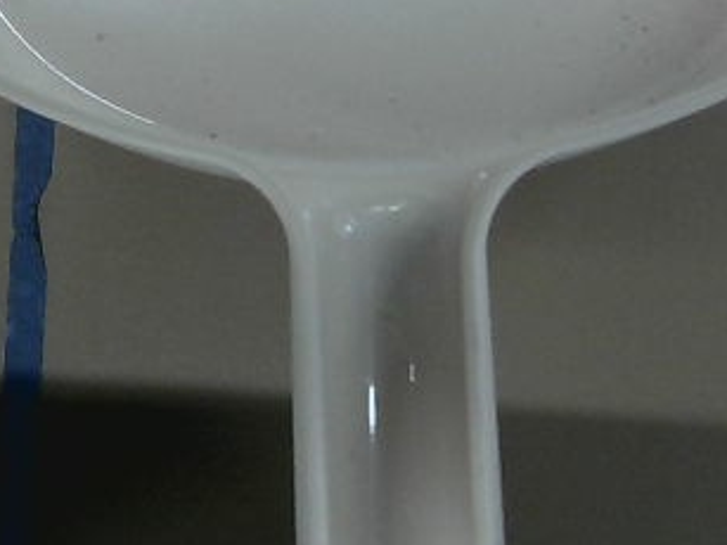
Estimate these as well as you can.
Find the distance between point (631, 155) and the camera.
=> 10.6 inches.
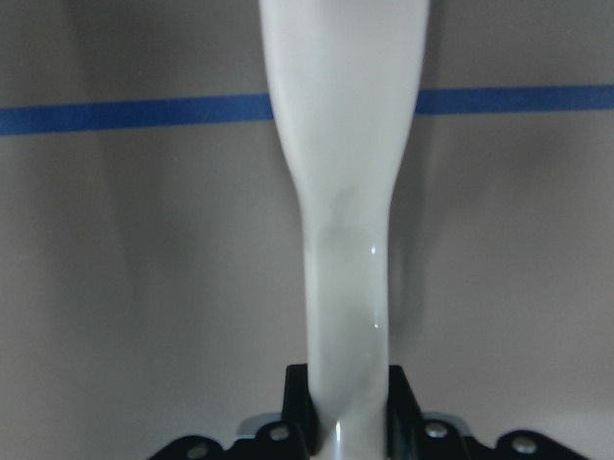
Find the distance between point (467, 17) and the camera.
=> 6.4 inches.
